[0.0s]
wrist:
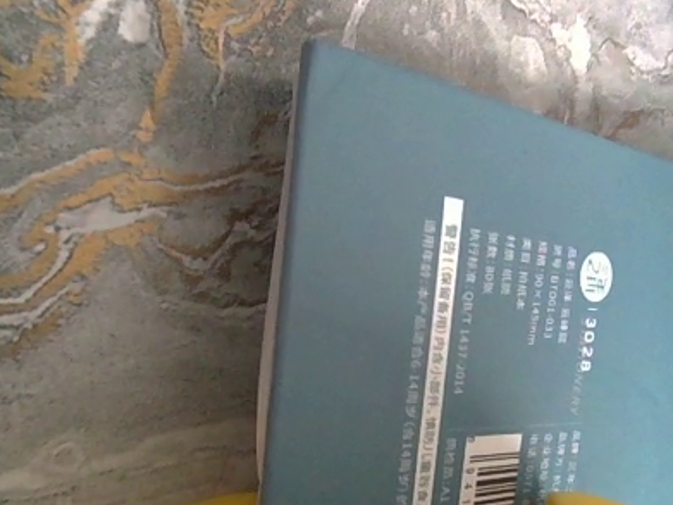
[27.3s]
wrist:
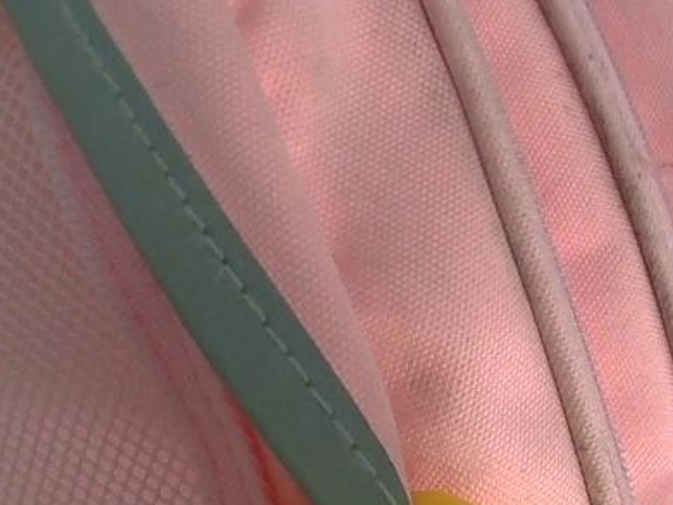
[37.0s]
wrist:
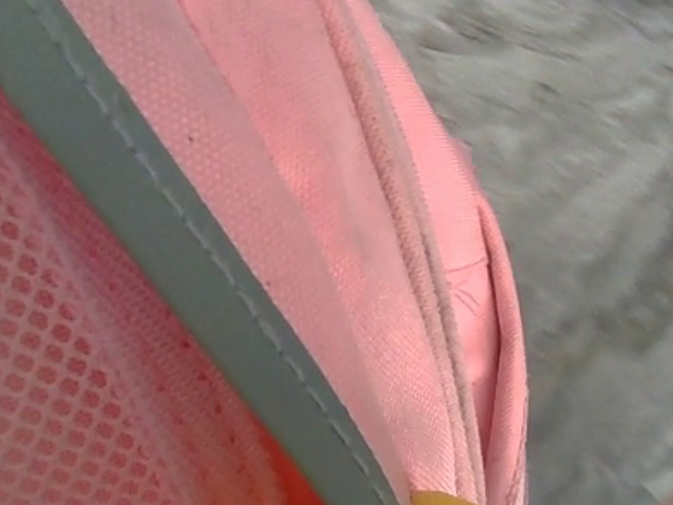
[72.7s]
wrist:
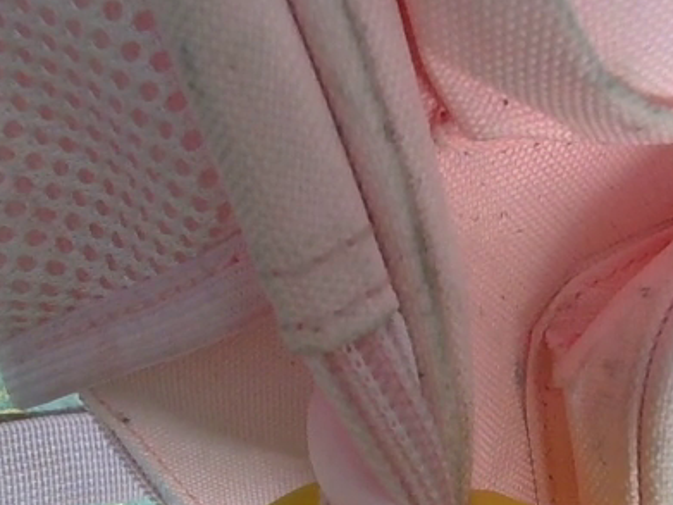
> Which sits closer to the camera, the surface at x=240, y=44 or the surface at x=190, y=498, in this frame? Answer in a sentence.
The surface at x=240, y=44 is closer.
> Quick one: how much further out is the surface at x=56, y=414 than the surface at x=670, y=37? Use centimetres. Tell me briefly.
Something like 9.4 cm.
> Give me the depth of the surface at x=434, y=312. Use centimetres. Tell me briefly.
Estimated at 7.3 cm.
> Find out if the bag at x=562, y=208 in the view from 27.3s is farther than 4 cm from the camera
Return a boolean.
true
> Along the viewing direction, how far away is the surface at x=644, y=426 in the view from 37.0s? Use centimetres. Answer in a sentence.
The surface at x=644, y=426 in the view from 37.0s sits about 36.2 cm away.
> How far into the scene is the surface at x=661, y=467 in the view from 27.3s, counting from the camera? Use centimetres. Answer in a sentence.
The surface at x=661, y=467 in the view from 27.3s sits about 11.4 cm away.
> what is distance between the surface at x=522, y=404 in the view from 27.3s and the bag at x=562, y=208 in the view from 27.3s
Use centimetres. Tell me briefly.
~3.4 cm
